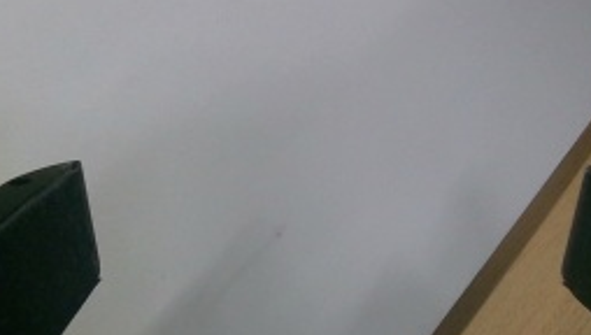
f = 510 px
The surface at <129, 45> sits 0.170 m from the camera.
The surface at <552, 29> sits 0.168 m from the camera.
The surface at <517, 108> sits 0.151 m from the camera.
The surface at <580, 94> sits 0.153 m from the camera.
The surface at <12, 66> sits 0.166 m from the camera.
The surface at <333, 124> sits 0.150 m from the camera.
